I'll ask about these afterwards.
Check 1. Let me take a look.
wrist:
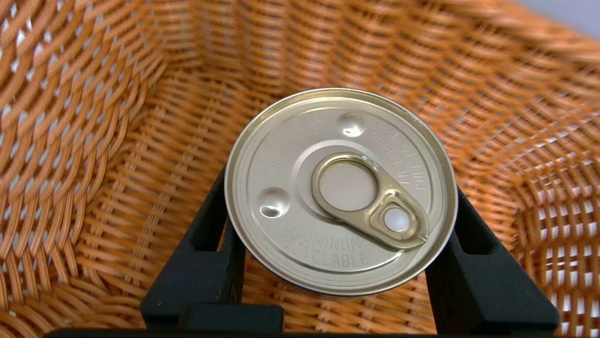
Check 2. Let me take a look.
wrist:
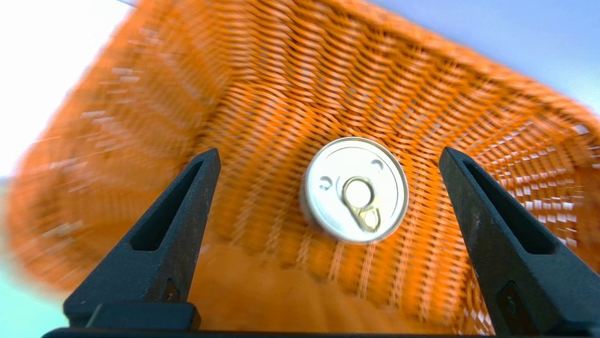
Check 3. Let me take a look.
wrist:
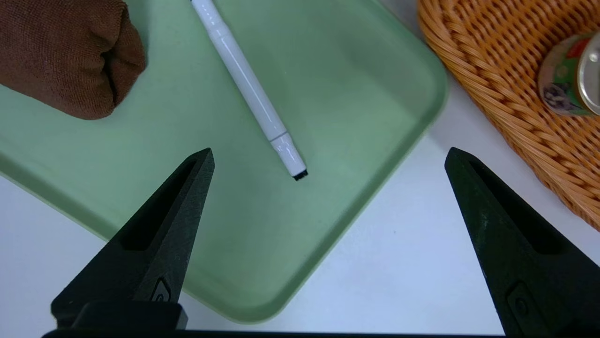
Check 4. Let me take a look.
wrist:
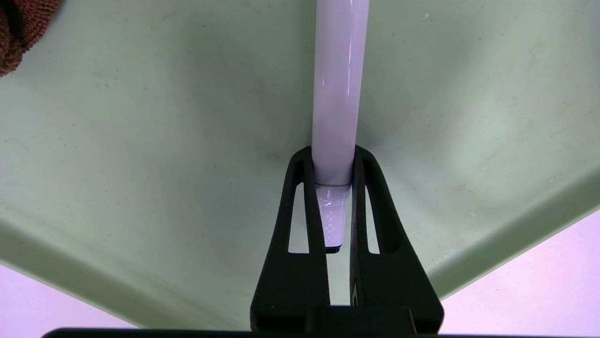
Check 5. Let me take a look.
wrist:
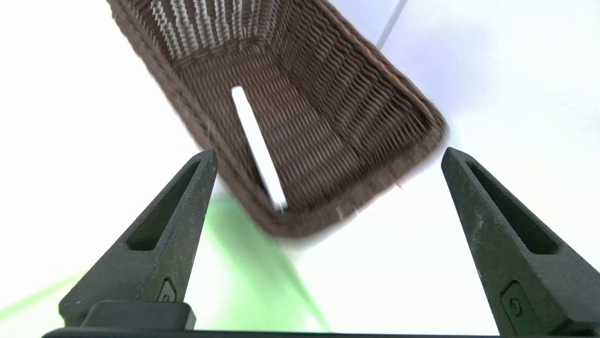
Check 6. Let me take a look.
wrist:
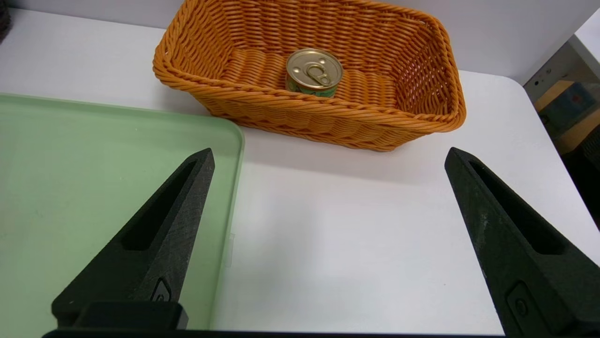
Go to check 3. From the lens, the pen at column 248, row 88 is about 8.7 inches away.
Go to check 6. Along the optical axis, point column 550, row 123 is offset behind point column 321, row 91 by 43.8 inches.
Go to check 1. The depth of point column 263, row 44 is 6.0 inches.
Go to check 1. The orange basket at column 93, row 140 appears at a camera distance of 5.5 inches.
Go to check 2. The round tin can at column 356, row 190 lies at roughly 7.5 inches from the camera.
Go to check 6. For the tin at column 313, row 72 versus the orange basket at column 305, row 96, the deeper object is the tin.
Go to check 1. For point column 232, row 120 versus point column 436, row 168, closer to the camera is point column 436, row 168.
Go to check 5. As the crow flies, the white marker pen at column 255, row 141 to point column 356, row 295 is 7.3 inches.
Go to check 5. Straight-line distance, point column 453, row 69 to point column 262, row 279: 9.7 inches.
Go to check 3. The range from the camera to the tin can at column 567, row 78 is 8.4 inches.
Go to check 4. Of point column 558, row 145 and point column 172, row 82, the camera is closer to point column 172, row 82.
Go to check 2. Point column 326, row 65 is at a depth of 8.4 inches.
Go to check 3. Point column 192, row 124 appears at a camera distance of 9.2 inches.
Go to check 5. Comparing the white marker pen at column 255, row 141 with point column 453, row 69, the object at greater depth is the white marker pen at column 255, row 141.
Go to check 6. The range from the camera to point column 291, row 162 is 13.2 inches.
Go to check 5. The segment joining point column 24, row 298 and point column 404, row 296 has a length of 12.3 inches.
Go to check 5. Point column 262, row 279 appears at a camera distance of 10.5 inches.
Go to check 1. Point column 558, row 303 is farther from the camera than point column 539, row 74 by 0.9 inches.
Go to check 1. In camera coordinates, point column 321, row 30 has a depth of 5.5 inches.
